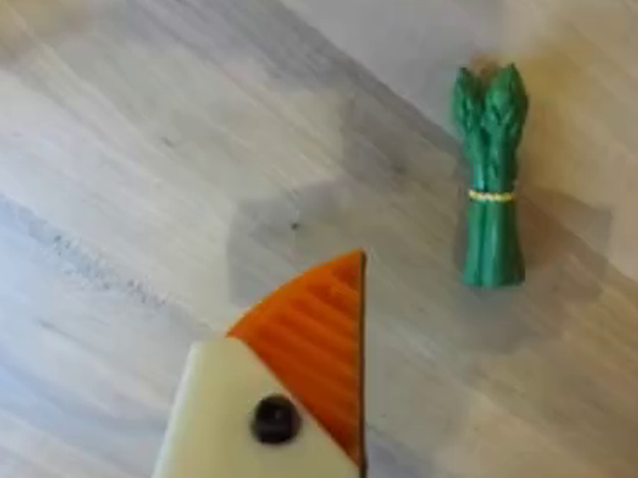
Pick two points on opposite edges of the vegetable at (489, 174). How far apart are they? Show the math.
Physical size: about 10.2 cm
Endpoints: (489, 70), (489, 288)
Apparent size = 288 - 70 = 218 px
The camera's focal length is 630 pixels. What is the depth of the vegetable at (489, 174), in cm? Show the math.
Distance = focal length * physical size / apparent size = 630 * 10.2 / 218 = 29.5 cm
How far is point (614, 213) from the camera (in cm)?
31.2
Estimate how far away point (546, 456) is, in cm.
33.4
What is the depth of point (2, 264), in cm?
29.5
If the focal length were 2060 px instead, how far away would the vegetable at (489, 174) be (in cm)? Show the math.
Distance = focal length * physical size / apparent size = 2060 * 10.2 / 218 = 96.4 cm
